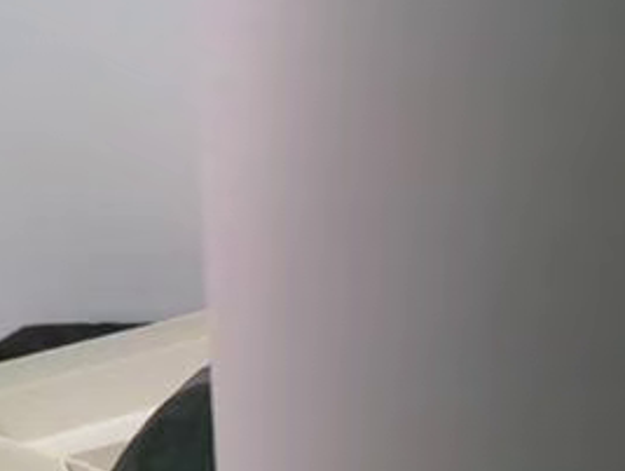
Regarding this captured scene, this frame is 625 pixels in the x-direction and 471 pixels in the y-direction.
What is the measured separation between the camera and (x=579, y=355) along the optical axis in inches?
1.94

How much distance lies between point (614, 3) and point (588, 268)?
0.013m

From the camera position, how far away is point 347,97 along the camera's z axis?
0.050m

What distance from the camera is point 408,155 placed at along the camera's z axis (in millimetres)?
49

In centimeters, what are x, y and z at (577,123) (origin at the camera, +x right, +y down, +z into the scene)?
(1.3, -0.6, 4.6)

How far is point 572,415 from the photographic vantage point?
5.0 centimetres

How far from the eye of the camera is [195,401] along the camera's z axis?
0.077m

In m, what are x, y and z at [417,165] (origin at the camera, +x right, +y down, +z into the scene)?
(0.005, -0.004, 0.049)

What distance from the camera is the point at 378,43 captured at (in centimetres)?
4.8

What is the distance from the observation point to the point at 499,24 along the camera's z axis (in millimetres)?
45

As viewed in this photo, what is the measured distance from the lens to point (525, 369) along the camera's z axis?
1.97 inches

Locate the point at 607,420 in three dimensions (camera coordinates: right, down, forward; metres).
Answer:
(0.016, 0.010, 0.050)

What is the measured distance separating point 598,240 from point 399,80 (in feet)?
0.043

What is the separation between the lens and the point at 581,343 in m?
0.049
